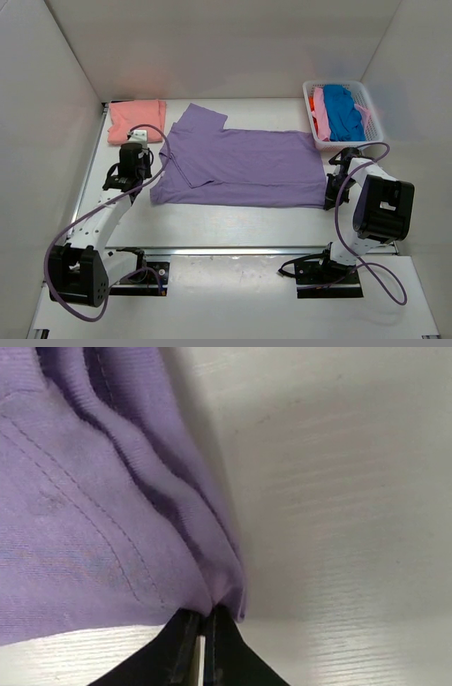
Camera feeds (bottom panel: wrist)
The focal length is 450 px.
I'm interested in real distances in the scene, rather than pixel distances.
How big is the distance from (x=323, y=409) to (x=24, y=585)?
3.88 inches

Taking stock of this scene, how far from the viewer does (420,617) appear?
146 millimetres

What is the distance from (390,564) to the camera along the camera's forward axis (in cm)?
13.0

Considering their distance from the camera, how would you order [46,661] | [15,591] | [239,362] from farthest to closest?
[46,661], [15,591], [239,362]

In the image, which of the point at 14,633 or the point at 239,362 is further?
the point at 14,633

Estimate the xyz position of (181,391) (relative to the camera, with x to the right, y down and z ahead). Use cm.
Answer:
(-0.9, -2.6, 9.9)

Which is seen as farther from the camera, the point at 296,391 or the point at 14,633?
the point at 14,633

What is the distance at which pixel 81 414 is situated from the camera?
3.85 inches

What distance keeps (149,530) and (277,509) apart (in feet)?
0.111

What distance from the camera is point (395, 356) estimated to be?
3.59 inches

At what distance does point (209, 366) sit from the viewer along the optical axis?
3.74 inches

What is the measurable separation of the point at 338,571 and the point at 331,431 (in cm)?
4.7

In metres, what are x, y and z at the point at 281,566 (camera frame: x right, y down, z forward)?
(0.017, 0.015, 0.133)

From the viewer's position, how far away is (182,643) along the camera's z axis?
4.12 inches

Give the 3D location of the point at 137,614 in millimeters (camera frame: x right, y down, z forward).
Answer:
(-28, 31, 142)

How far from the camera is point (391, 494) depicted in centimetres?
11.3

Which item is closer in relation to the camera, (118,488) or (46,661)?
(118,488)

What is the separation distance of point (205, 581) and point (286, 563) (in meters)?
0.025

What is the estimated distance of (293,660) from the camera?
6.63 inches

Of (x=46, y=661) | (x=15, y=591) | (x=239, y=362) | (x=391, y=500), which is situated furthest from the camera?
(x=46, y=661)

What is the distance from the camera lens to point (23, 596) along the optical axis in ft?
0.450

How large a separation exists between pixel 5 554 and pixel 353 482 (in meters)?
0.096

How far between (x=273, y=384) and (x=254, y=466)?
0.021 meters
